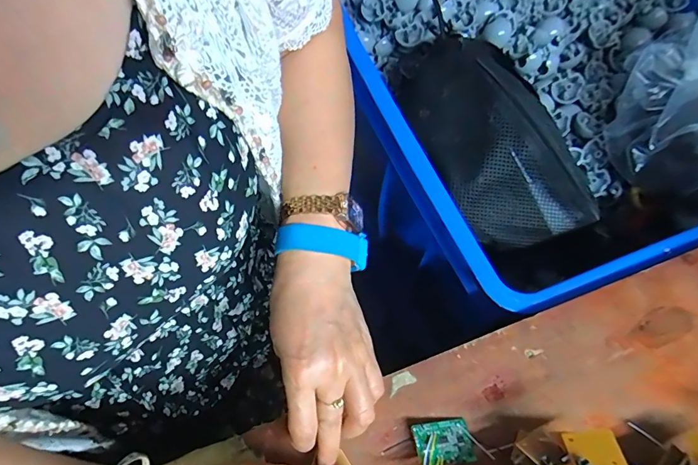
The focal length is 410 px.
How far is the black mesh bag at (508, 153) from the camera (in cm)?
42.4
